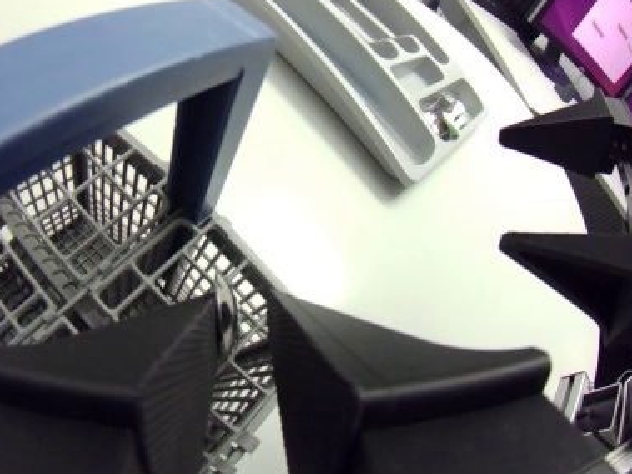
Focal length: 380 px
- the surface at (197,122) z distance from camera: 88 mm
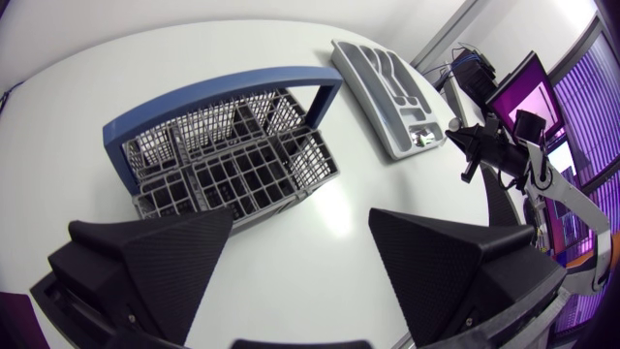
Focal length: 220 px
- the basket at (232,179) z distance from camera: 213 mm
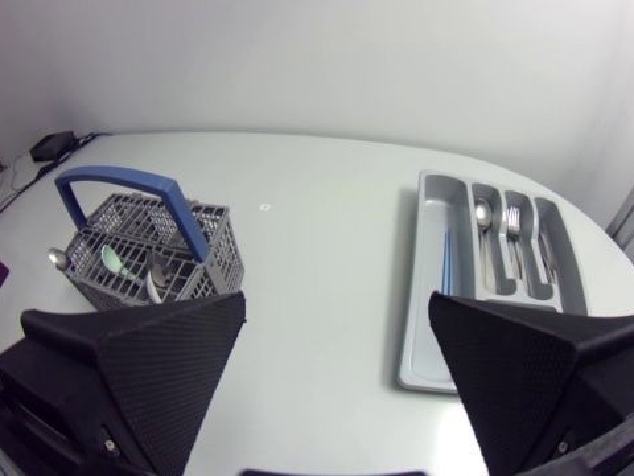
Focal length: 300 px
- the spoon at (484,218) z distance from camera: 458 mm
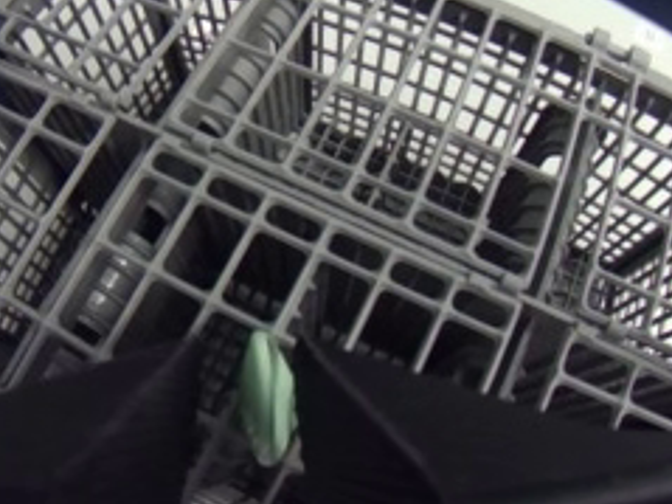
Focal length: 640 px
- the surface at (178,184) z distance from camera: 137 mm
